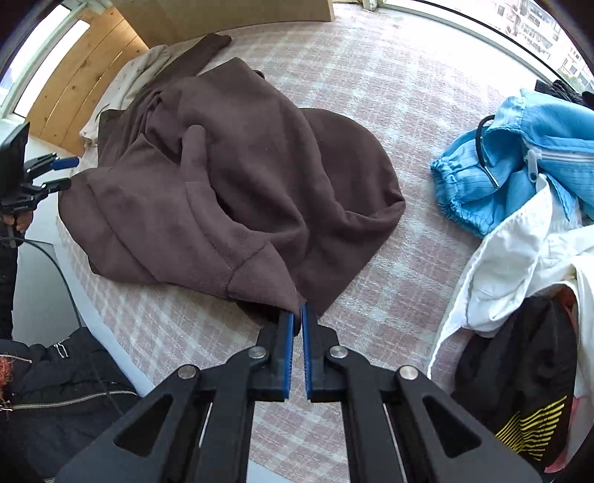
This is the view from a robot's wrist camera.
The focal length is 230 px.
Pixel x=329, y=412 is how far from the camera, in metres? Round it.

0.16 metres or so.

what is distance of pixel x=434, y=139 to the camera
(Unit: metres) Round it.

Its depth is about 0.16 metres.

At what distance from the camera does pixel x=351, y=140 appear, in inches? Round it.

7 inches from the camera.

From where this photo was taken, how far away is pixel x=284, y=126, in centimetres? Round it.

Roughly 17 centimetres.

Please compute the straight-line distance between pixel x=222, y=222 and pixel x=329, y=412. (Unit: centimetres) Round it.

Straight line: 18 centimetres.

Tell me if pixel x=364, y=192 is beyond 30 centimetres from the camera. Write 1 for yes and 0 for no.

0

